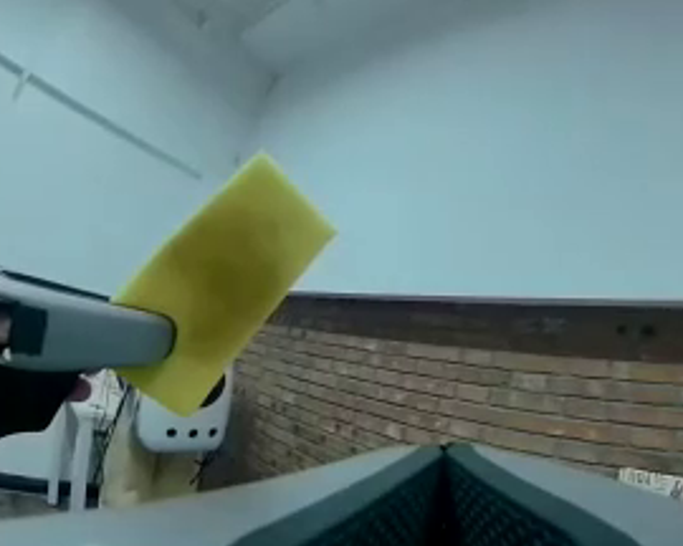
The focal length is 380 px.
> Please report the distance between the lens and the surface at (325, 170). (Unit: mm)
1885 millimeters
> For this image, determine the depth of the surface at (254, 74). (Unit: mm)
2795 millimeters
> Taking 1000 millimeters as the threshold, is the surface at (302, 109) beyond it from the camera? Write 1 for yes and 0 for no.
1
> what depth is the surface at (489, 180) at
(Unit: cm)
116.2 centimeters
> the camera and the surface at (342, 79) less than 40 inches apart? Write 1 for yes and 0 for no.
0
